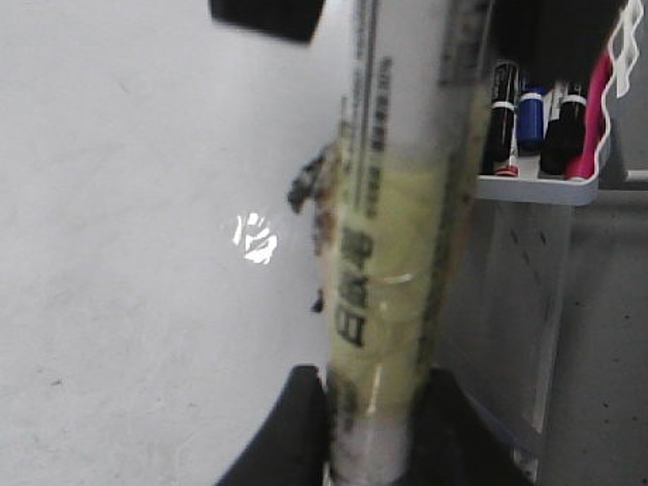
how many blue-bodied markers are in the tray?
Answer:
there's one blue marker in the tray.
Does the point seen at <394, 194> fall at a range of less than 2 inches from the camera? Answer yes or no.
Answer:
no
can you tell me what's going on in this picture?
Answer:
a clear tube or bottle with yellowish contents and dark printed writing is held up close between black gripper parts, over a pale surface with a tray of markers off to the right.
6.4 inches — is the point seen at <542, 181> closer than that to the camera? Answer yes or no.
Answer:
no
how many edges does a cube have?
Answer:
12 edges
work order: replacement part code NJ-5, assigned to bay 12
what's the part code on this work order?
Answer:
NJ-5
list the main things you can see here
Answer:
clear tube with yellow contents, black gripper parts, markers, white tray
